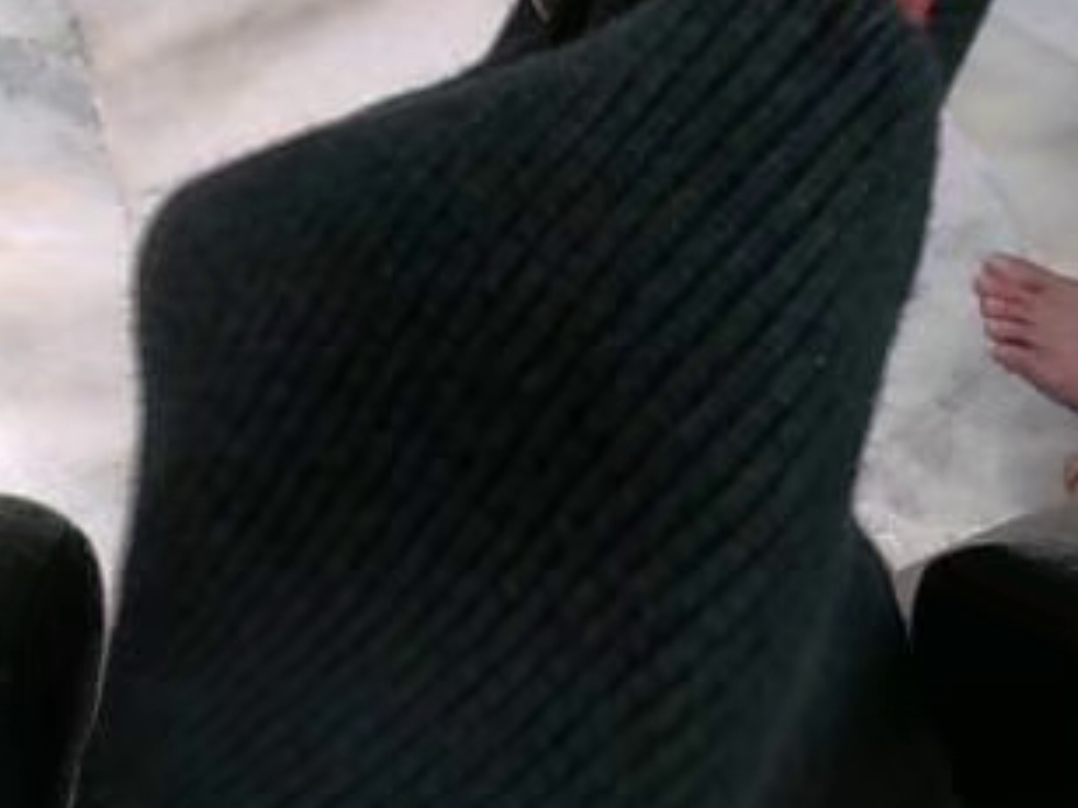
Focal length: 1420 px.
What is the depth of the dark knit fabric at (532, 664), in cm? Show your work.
Real size ≈ 3.2 cm
Edge pixels: (125, 594), (791, 709)
Apparent size = √((791 − 125)² + (709 − 594)²) = 676 px
Depth = focal length × real size ÷ apparent size = 1420 × 3.2 ÷ 676 = 6.7 cm
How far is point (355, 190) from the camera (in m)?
0.065
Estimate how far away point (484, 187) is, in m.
0.062
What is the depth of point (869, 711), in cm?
9.0
